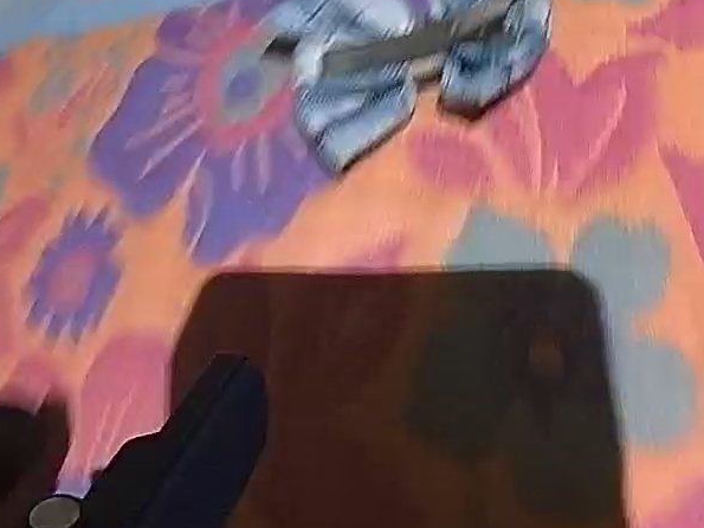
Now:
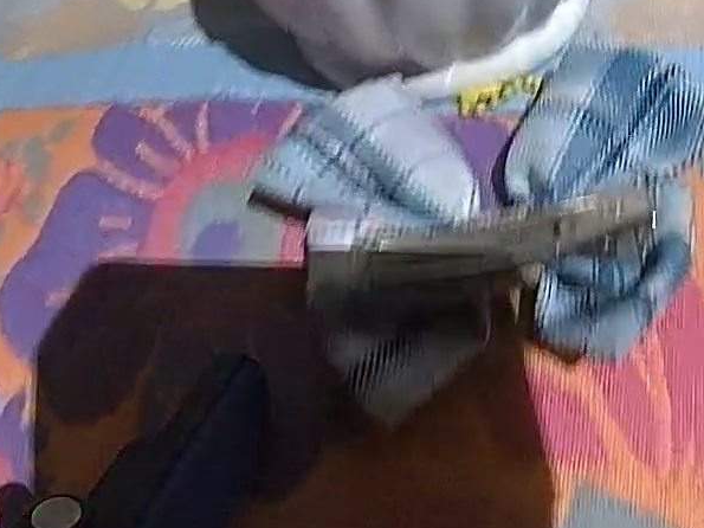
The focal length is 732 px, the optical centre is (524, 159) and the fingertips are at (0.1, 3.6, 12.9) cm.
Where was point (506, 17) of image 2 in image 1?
out of view
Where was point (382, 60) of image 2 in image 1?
out of view
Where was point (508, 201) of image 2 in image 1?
[430, 21]
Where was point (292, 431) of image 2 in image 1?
[287, 189]
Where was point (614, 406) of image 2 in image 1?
[501, 146]
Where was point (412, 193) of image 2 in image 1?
[363, 22]
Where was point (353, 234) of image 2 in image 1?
[320, 51]
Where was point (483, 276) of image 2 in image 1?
[405, 63]
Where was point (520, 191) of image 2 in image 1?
[437, 13]
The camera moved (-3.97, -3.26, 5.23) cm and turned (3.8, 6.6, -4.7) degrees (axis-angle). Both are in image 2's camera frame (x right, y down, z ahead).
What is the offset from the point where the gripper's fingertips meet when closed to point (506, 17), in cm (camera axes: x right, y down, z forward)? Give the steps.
In image 1: out of view, so can't triangulate
Depth by eye: about 13.9 cm
Right of the camera = (x - centre x) * depth / focal length = (506 - 524) * 13.9 / 732 = -0.3 cm
Down from the camera = (y - centre y) * depth / focal length = (17 - 159) * 13.9 / 732 = -2.7 cm
Offset = (right, down, depth) - fingertips = (-0.3, -2.7, 13.9) - (0.1, 3.6, 12.9) = (-0.4, -6.3, 1.0) cm
Between the fingers? no
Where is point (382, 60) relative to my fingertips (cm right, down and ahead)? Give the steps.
In image 1: out of view, so can't triangulate
Depth by eye: about 14.4 cm
Right of the camera = (x - centre x) * depth / focal length = (382 - 524) * 14.4 / 732 = -2.8 cm
Down from the camera = (y - centre y) * depth / focal length = (60 - 159) * 14.4 / 732 = -1.9 cm
Offset = (right, down, depth) - fingertips = (-2.8, -1.9, 14.4) - (0.1, 3.6, 12.9) = (-2.9, -5.5, 1.5) cm
Between the fingers? no
